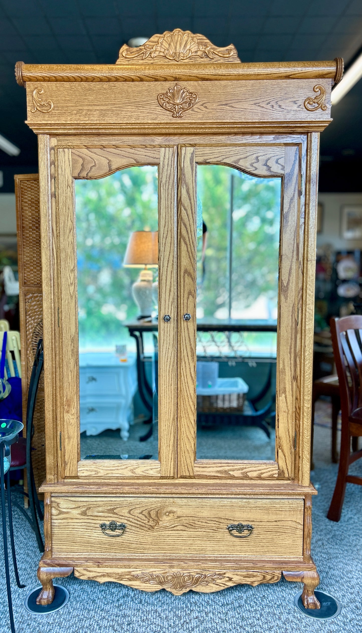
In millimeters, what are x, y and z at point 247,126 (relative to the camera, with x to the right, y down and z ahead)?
(263, -745, 1625)

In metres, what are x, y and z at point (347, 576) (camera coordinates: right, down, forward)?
(0.77, 1.20, 1.92)

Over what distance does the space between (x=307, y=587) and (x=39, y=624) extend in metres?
1.09

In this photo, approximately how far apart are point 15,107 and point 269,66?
344 cm

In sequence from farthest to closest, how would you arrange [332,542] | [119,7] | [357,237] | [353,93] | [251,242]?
[357,237] > [251,242] > [353,93] > [119,7] > [332,542]

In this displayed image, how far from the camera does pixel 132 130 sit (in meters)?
1.64

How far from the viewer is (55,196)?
1.68 meters

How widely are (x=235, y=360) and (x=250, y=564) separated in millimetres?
1459

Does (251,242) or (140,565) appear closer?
(140,565)

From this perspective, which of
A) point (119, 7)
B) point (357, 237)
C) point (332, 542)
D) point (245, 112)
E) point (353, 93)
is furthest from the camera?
point (357, 237)

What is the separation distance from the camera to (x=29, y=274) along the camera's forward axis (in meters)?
2.33

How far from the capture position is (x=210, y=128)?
1.63 m

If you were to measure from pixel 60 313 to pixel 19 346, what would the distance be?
120 cm

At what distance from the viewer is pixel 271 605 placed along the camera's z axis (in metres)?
1.73

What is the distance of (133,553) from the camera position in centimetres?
175

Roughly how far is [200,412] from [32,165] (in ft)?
15.8

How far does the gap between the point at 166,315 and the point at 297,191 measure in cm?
72

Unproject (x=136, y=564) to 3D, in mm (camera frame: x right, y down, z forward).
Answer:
(-185, 1037, 1726)

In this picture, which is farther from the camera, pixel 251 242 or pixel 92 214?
pixel 251 242

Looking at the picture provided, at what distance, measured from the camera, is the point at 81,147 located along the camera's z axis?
5.48 ft

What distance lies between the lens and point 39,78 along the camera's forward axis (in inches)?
63.1

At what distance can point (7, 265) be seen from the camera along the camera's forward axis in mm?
5766

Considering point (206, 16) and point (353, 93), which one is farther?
point (353, 93)
